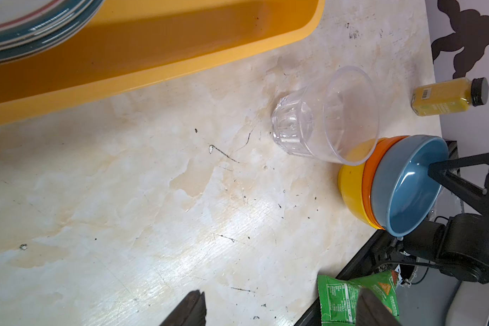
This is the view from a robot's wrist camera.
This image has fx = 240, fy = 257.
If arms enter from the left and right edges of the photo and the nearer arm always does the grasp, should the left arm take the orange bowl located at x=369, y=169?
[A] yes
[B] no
B
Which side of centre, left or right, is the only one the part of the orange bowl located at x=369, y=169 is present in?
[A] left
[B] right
B
